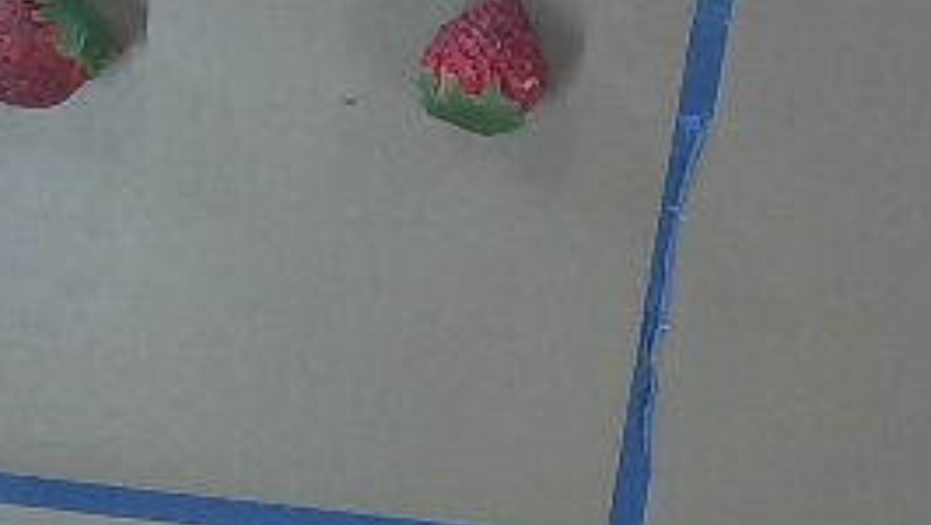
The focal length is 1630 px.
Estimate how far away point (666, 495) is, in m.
0.464
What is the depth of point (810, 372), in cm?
45.2
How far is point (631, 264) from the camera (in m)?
0.443
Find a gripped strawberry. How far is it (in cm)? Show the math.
Pixel: (484, 57)
Edges: (440, 117), (529, 28)
Span in the image = sqrt((529 - 440)^2 + (117 - 28)^2) = 126 px
True span: about 3.2 cm
Depth = focal length * true span / span in the image = 1630 * 3.2 / 126 = 41.4 cm
